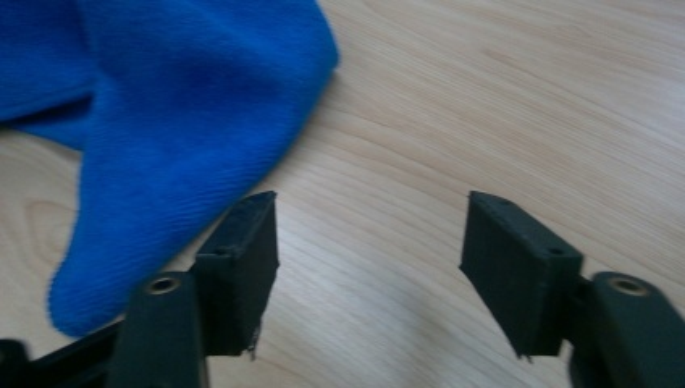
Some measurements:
Q: Could you estimate how far the spot at pixel (23, 52) is from the camera (mm)? Format: JSON
A: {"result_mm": 169}
Q: Which is the closer of the two, the spot at pixel (25, 367) or the spot at pixel (514, 75)? Format: JSON
A: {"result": "spot at pixel (25, 367)"}
Q: How far is the spot at pixel (23, 52) located from the spot at pixel (601, 60) (mm)? Format: JSON
A: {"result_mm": 319}
Q: I'm trying to figure out if the spot at pixel (464, 78) or the spot at pixel (351, 241) is closer to the camera. Which? Format: JSON
A: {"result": "spot at pixel (351, 241)"}
Q: Is the spot at pixel (669, 105) less than 300 mm from the camera? Format: JSON
A: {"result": true}
